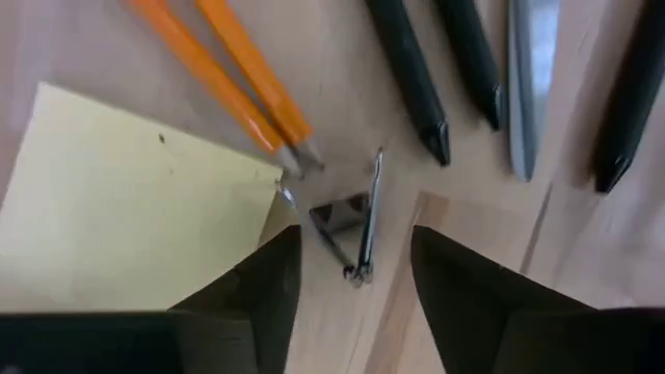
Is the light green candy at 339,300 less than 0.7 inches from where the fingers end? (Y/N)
no light green candy in this image
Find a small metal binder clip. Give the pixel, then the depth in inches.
348,234, 4.5 inches
